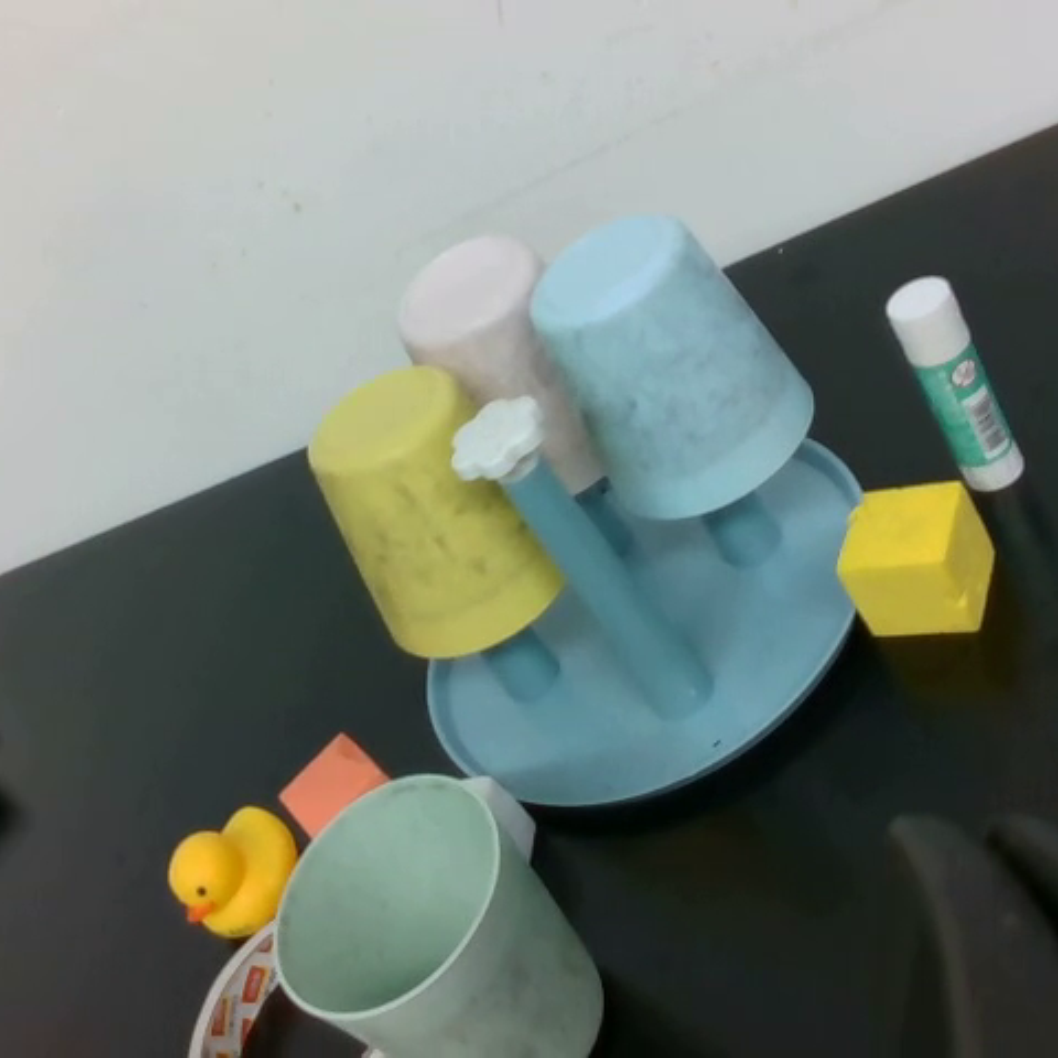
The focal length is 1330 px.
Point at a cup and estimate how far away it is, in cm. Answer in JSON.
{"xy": [428, 942], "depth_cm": 39.9}
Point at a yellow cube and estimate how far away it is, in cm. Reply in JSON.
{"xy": [918, 552], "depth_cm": 39.9}
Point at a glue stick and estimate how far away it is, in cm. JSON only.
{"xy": [922, 309], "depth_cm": 40.9}
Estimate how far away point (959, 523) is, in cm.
40.4
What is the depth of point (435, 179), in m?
0.625
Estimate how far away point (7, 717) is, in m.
0.704
